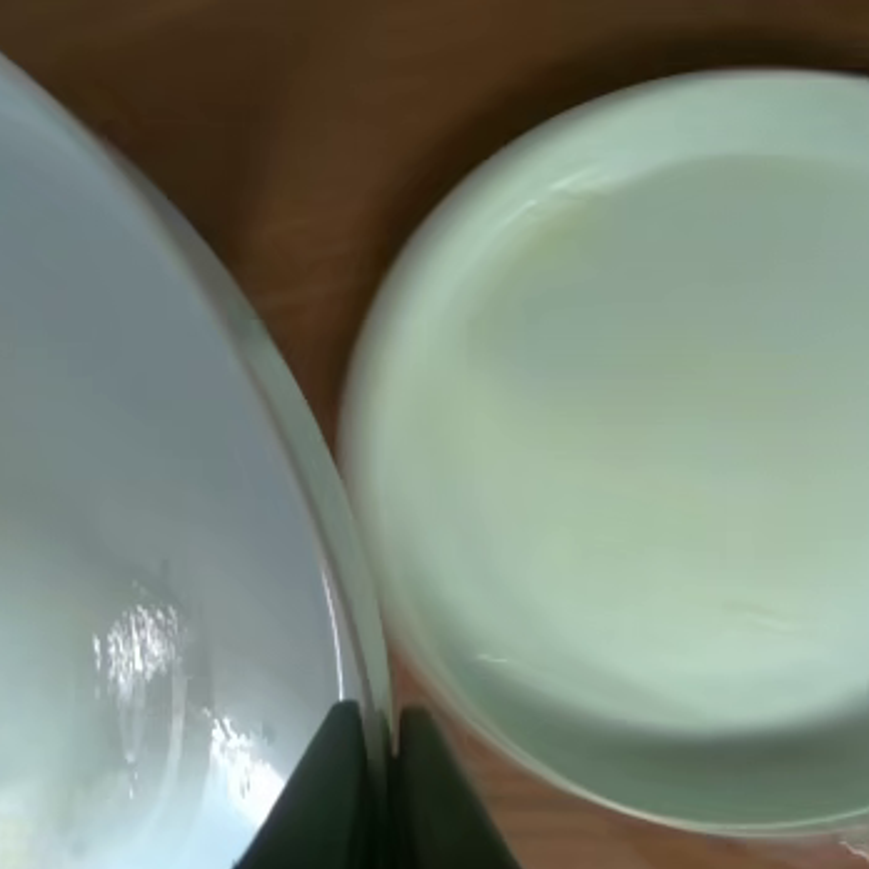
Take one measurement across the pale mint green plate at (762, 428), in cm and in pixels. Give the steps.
Actual size: about 19.1 cm
Edges: (764, 73), (764, 832)
Size in pixels = 832 - 73 = 759 px
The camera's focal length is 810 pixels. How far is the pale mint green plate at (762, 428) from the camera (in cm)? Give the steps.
Distance from the camera = focal length * actual size / size in pixels = 810 * 19.1 / 759 = 20.4 cm
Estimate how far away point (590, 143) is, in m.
0.199
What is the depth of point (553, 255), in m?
0.218
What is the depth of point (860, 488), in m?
0.206
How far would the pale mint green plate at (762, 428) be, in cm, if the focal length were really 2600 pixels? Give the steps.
Distance from the camera = focal length * actual size / size in pixels = 2600 * 19.1 / 759 = 65.4 cm
